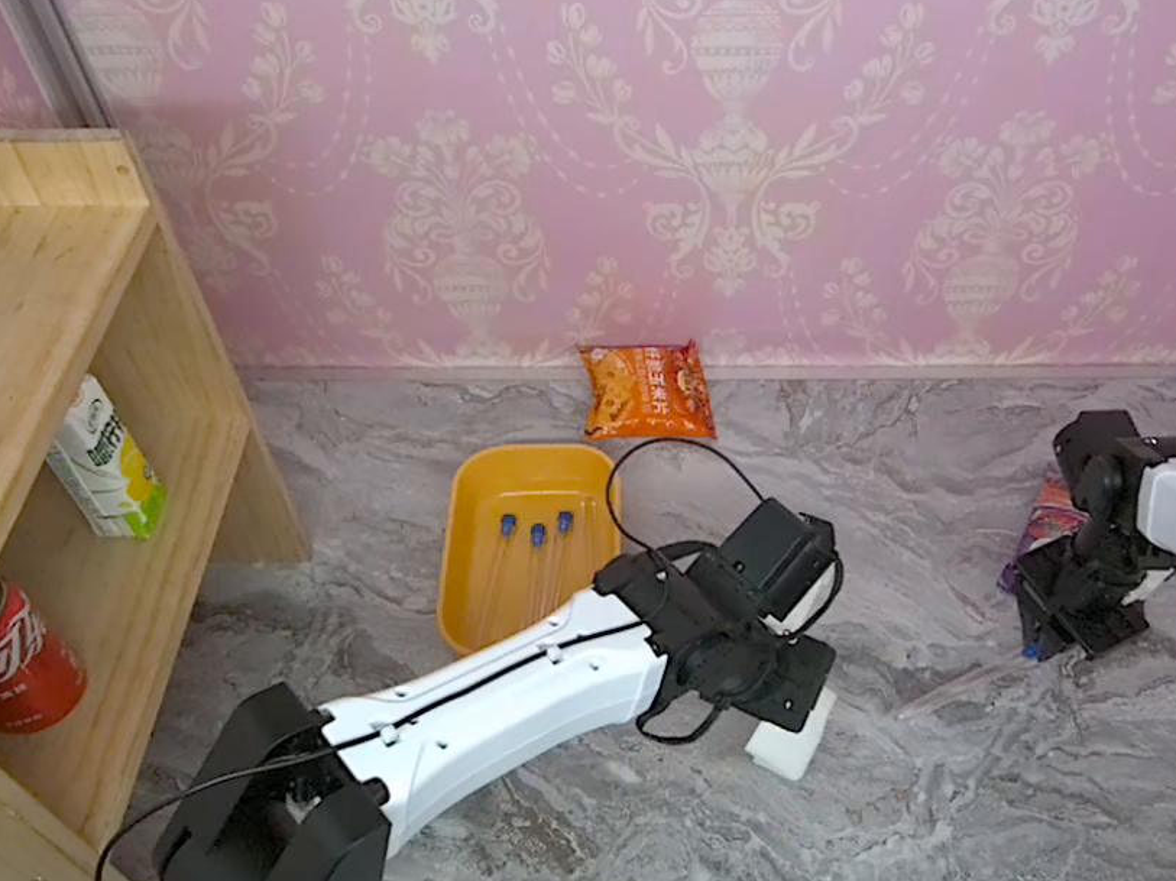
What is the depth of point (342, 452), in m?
1.16
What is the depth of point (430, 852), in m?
0.89
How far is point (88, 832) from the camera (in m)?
0.69
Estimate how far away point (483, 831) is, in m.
0.90
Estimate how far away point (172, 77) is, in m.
0.98
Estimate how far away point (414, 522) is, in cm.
110.1
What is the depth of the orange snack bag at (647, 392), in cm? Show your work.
True size ≈ 13.9 cm
Edge pixels: (585, 394), (709, 389)
Size in the image = √((709 − 585)² + (394 − 389)²) = 124 px
Focal length ≈ 1070 px
Distance from the camera = focal length × true size / size in the image = 1070 × 13.9 / 124 = 119.9 cm
